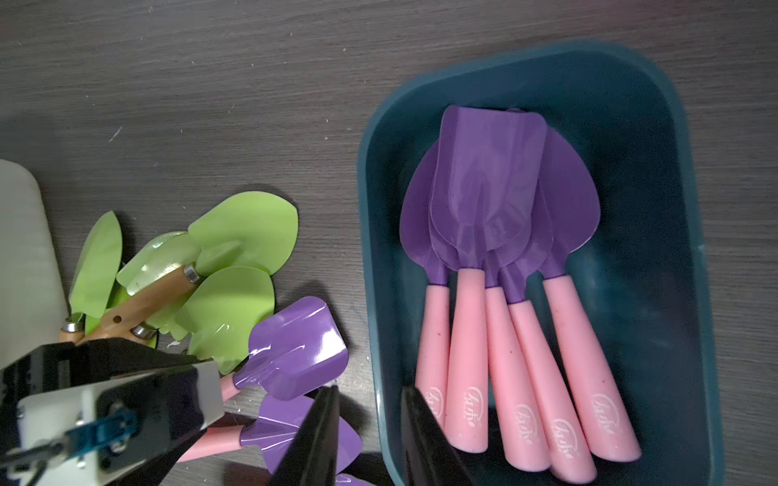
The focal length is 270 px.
Question: Relative to the gripper's fingertips, what are the x, y and z of the purple blade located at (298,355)? Camera axes x right, y down, z forward; units centimeters.
Answer: (-6.4, 3.5, 13.3)

Question: Using the camera's axis convention (x right, y down, z forward), give the vector in centimeters that goes from the gripper's fingertips to the purple shovel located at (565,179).
Answer: (12.2, -9.0, 7.9)

